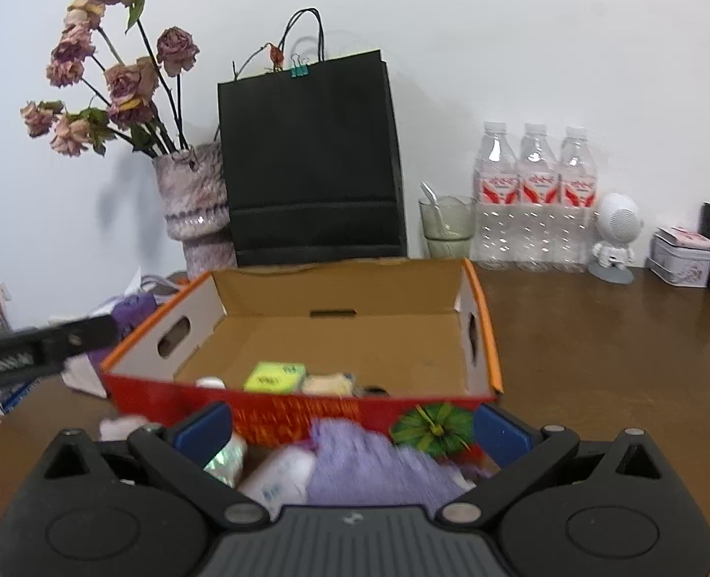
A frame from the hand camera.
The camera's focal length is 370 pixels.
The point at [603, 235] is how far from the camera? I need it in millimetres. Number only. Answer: 478
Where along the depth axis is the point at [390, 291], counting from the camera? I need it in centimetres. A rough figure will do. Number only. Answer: 44
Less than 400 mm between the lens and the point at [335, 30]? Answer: No
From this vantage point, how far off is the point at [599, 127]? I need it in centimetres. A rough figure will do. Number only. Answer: 45
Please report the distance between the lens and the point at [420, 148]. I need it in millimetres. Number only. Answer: 542
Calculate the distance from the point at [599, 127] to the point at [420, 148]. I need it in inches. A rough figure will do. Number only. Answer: 12
